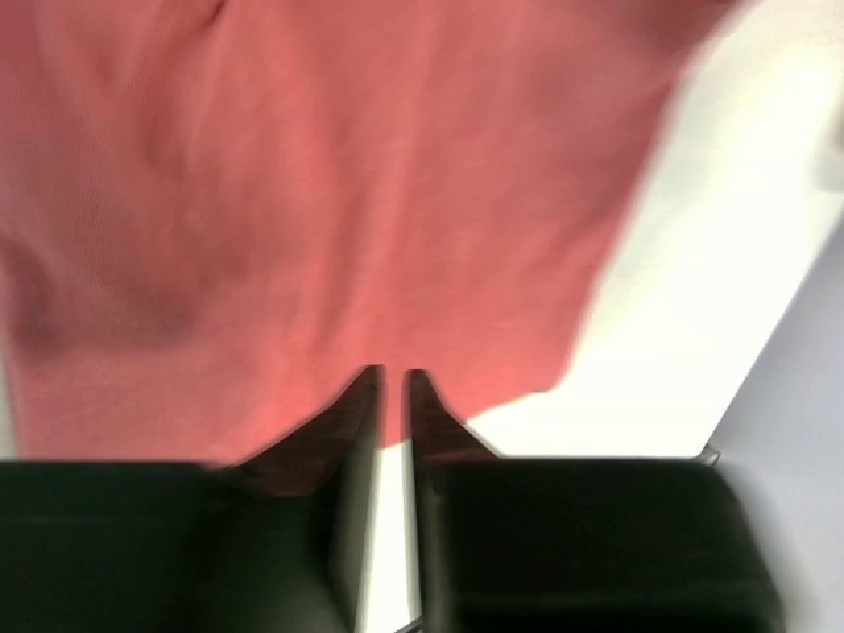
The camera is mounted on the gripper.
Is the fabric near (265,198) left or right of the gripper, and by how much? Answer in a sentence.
Relative to the jaws, the side-to-side position of the fabric near (265,198) is 41 millimetres left.
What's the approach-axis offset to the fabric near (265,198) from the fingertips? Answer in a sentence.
Depth-wise, along the approach, the fabric near (265,198) lies in front of the fingers by 50 millimetres.
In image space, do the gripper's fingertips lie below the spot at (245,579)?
No.
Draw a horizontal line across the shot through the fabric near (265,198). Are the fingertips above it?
No.
